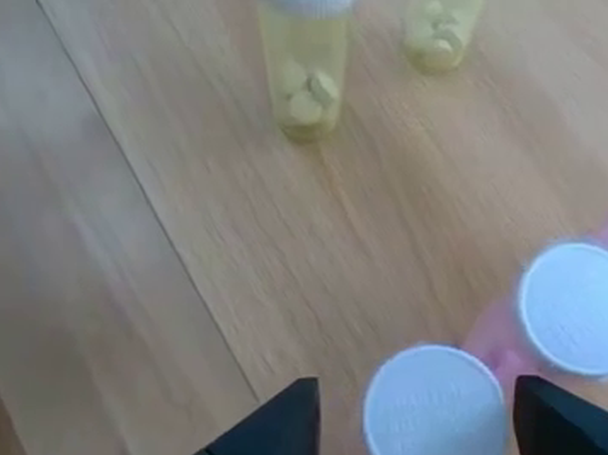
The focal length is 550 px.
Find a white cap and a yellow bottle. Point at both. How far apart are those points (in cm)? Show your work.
White cap: at (433, 404), depth ≈ 10.0 cm
Yellow bottle: at (292, 46), depth ≈ 14.6 cm
Gap in the image plane ≈ 9.2 cm
Depth gap = 14.6 - 10.0 = 4.6 cm
Distance = √(gap in the image plane² + depth gap²) = √(9.2² + 4.6²) = 10.3 cm
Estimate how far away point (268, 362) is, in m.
0.16
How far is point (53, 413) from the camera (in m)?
0.28
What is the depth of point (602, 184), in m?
0.18
